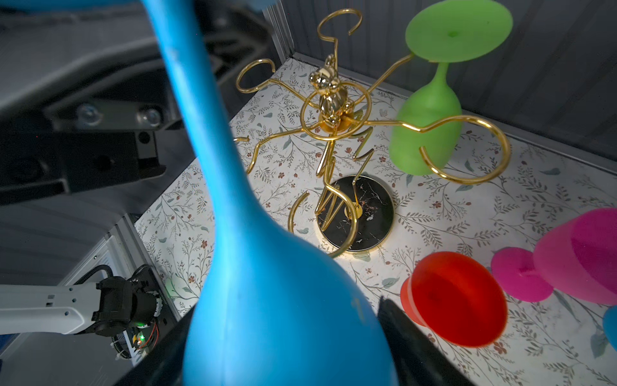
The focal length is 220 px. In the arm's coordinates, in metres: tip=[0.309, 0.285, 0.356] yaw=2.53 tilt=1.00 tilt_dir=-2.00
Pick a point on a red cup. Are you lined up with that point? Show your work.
Red cup: at (453, 299)
Going straight down, the gripper lands at: (350, 315)
Error right in the picture: about 0.142 m
Error up in the picture: about 0.015 m
Picture right, in the arm's axes = (cos(yaw), sin(yaw)) = (cos(2.53), sin(2.53)) = (-0.819, 0.574)
Picture up, in the arm's axes = (-sin(yaw), cos(yaw)) = (-0.574, -0.819)
Move = error right * picture right + error up * picture up = 0.142 * (-0.819, 0.574) + 0.015 * (-0.574, -0.819) = (-0.125, 0.069) m
New position = tip + move = (0.309, 0.285) + (-0.125, 0.069) = (0.184, 0.354) m
Length of the move = sqrt((-0.125)^2 + 0.069^2) = 0.143 m
Lined up (within 0.02 m)? 0.143 >= 0.02, so no
